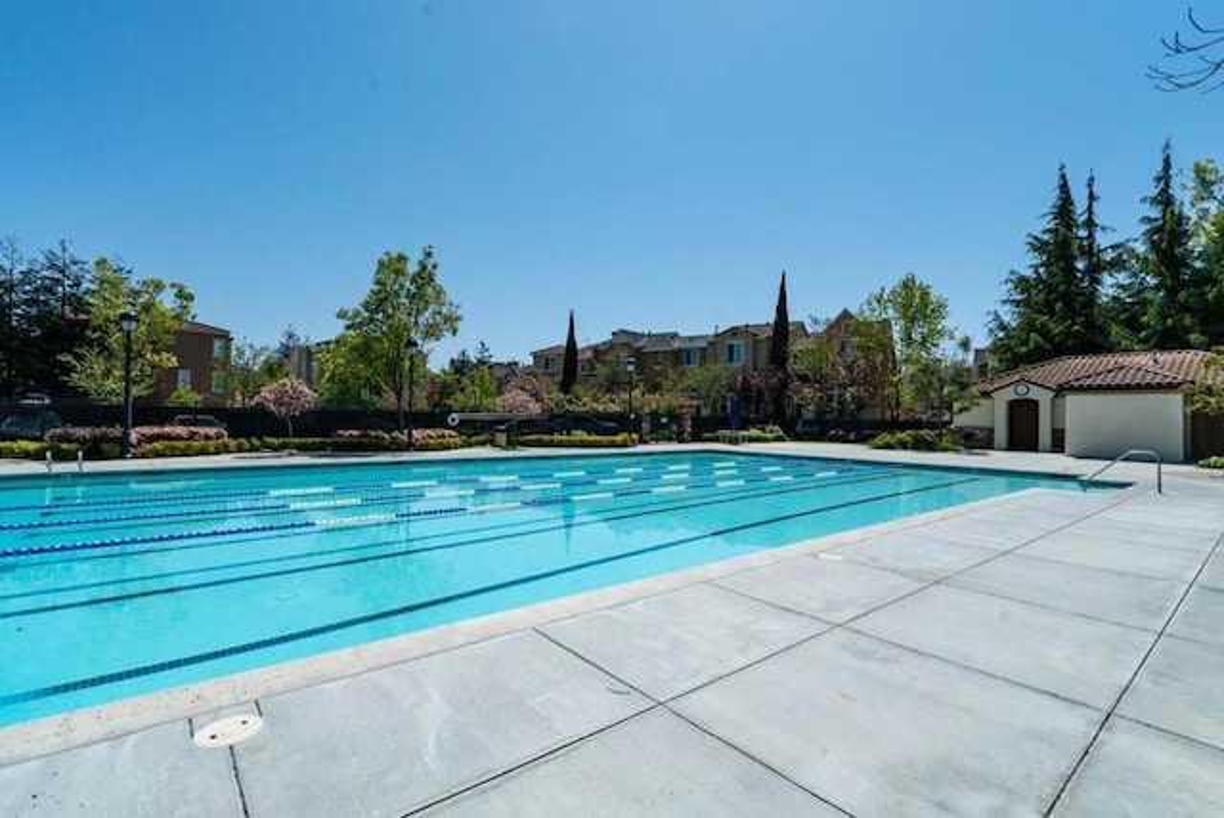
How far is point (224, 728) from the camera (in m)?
2.564
